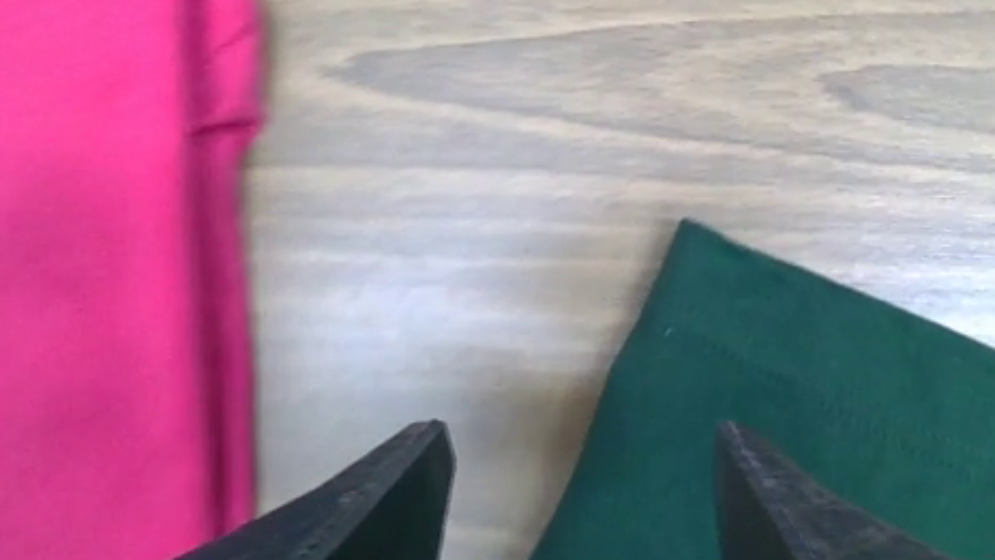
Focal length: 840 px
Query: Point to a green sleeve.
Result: (704, 389)
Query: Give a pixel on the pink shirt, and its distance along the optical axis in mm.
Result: (71, 230), 182 millimetres
